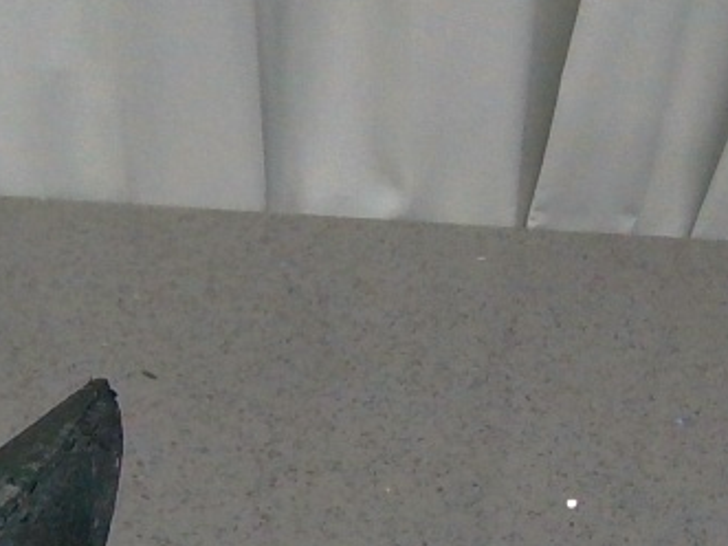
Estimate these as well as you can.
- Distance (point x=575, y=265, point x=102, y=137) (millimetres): 352
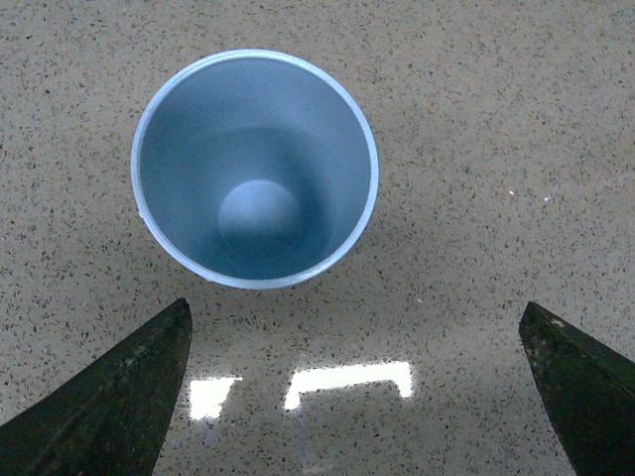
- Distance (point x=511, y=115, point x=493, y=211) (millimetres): 68
